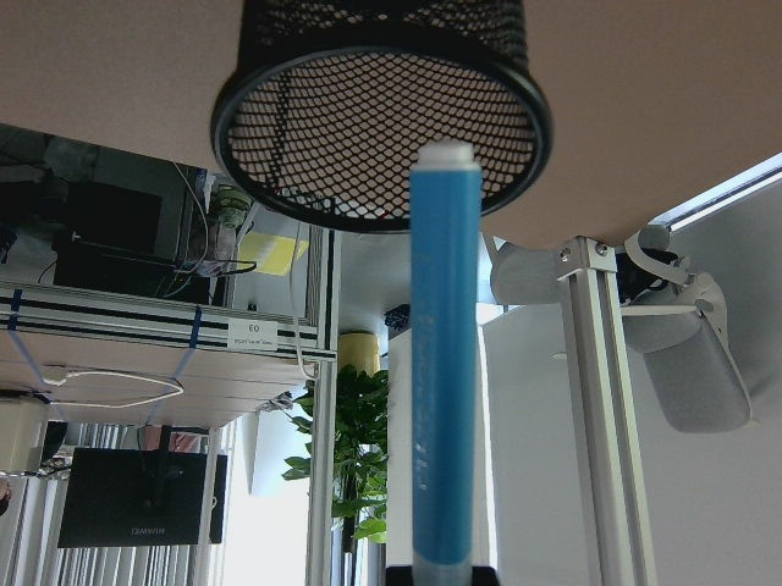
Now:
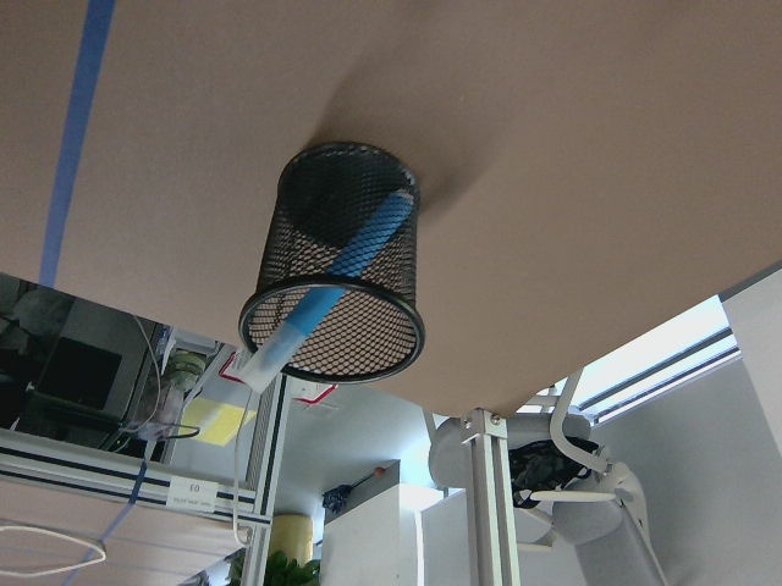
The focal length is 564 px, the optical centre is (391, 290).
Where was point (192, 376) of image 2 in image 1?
[239, 212]
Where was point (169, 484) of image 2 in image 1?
[227, 326]
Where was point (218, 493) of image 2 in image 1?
[278, 332]
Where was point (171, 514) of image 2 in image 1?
[235, 354]
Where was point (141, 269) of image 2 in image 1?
[98, 77]
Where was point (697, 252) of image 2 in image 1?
out of view
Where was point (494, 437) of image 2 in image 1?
[600, 271]
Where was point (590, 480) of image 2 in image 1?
[666, 292]
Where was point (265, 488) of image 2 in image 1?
[326, 324]
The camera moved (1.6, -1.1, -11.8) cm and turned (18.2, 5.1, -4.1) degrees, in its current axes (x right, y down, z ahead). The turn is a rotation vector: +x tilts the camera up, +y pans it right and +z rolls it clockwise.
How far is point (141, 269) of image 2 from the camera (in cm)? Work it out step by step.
In image 1: (98, 77)
Lens distortion: small
Corrected for the turn = (98, 77) rotated by (-18.2, -5.1, 4.1) degrees = (65, 239)
Disparity in x = 65 - 141 = -76 px
Pixels from centre = 65 - 391 = -326 px
Depth = (focal length * move right - pixels from centre * move ahead) / disparity = (564 * 1.6 - (-326) * (-11.8)) / (-76) = (902.4 - 3846.8) / (-76) = -2944.4 / (-76) = 38.7 cm
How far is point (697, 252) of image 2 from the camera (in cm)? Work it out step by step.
In image 1: out of view, so can't triangulate
Depth ~ 36.2 cm
